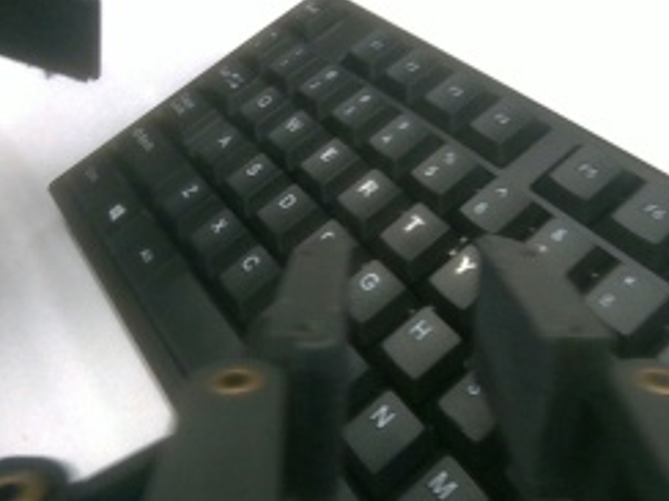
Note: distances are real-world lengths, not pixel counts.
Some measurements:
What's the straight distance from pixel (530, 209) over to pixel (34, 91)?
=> I get 23.6 centimetres.
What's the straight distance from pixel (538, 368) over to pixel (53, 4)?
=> I get 14.3 centimetres.
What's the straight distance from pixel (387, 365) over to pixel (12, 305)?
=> I get 13.9 centimetres.
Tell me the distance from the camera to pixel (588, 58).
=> The camera is 19.8 centimetres from pixel (588, 58).
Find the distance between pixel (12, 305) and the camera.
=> Close to 20.4 centimetres.
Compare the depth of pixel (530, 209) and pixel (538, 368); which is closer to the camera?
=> Pixel (538, 368) is nearer the lens.
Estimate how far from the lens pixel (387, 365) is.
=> Depth: 13.5 centimetres.
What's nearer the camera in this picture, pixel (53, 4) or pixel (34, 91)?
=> Pretty sure it's pixel (53, 4).
